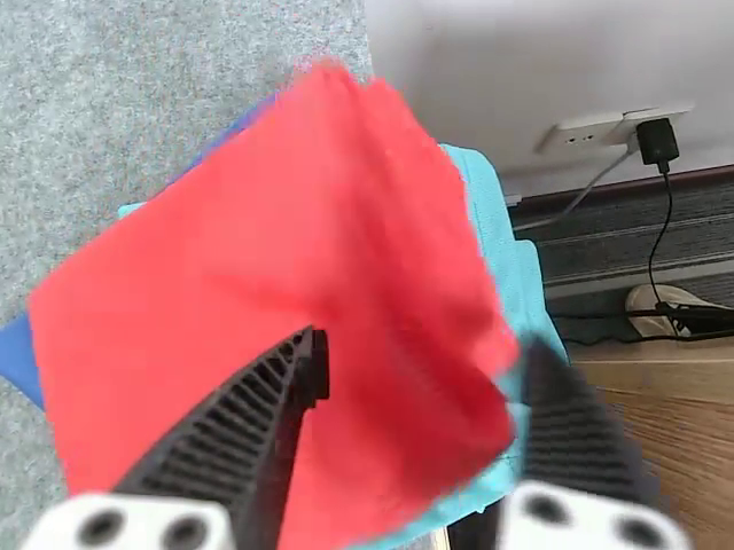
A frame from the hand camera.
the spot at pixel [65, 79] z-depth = 258 mm
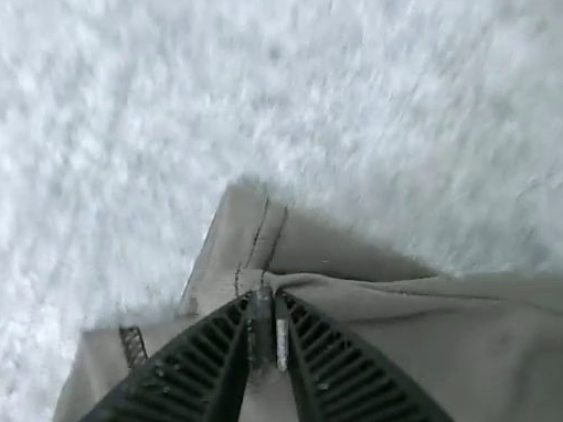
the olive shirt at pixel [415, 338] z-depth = 152 mm
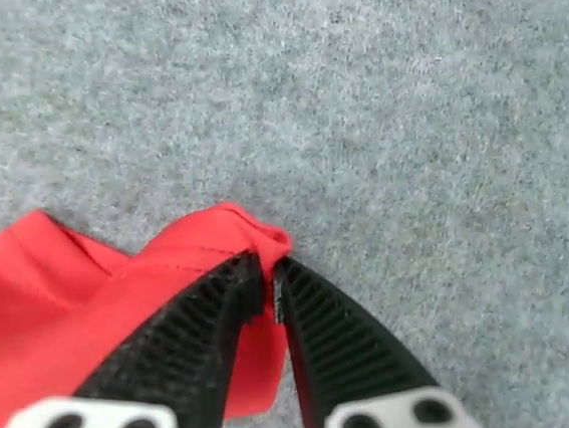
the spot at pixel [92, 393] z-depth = 82 mm
